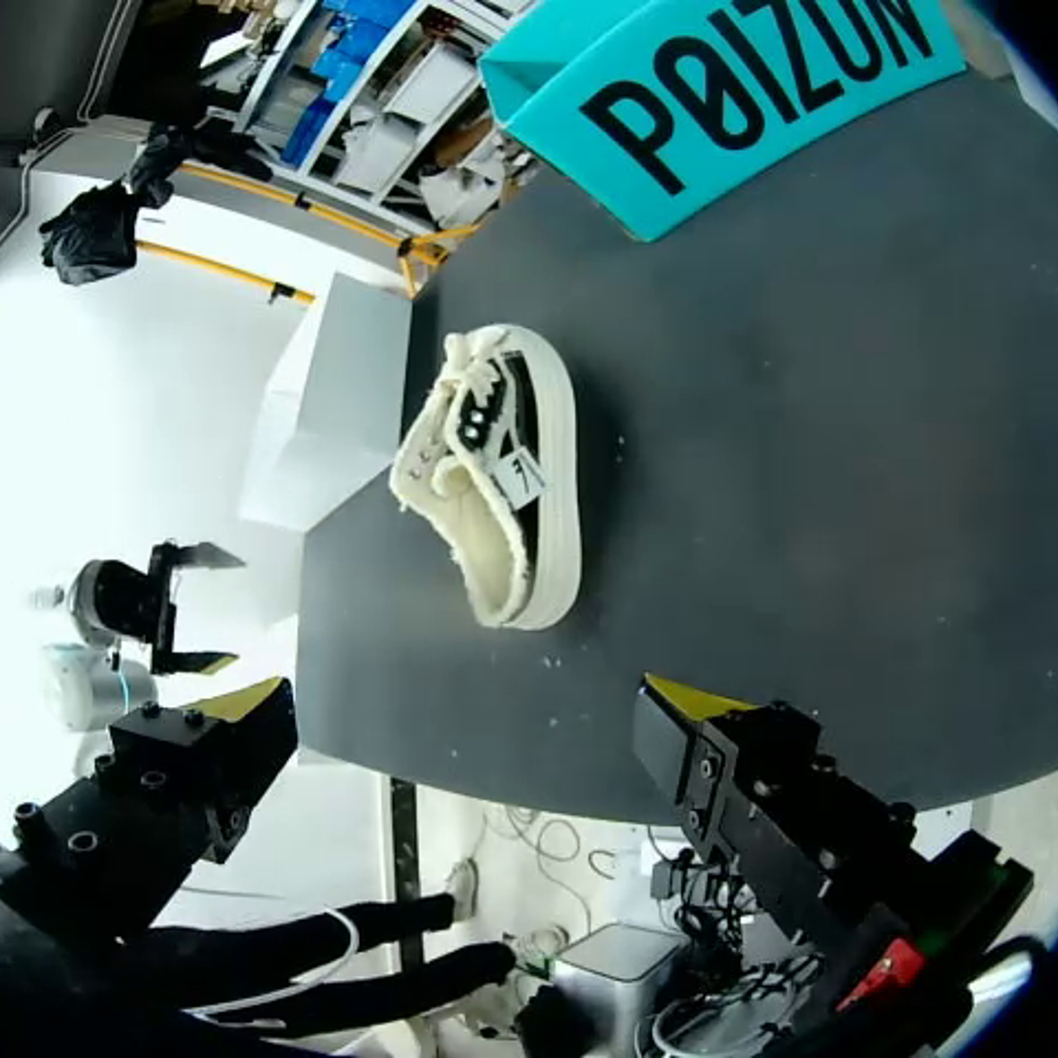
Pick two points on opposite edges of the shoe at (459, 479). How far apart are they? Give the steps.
Actual span ≈ 13.6 cm
Edges: (391, 483), (574, 474)
Span in pixels = √((574 − 391)² + (483 − 474)²) = 183 px
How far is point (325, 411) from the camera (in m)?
0.542
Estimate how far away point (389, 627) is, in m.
0.522
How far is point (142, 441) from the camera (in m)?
1.433
